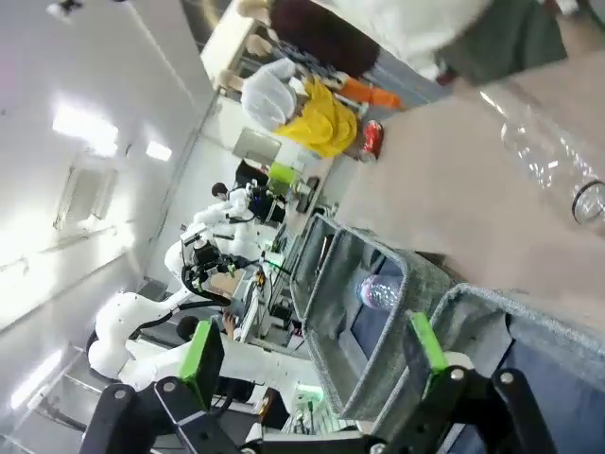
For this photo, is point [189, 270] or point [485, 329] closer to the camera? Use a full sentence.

From the camera's viewpoint, the closer of point [189, 270] and point [485, 329] is point [485, 329].

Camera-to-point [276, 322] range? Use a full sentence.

The estimated depth of point [276, 322] from the camera is 9.1 feet.

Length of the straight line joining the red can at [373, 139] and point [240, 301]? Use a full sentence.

The Euclidean distance from the red can at [373, 139] to point [240, 301] measures 8.8 feet.

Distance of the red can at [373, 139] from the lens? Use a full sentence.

From where the picture was taken, the red can at [373, 139] is about 3.0 feet away.

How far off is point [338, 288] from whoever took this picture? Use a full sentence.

The distance from the camera to point [338, 288] is 2.1 feet.

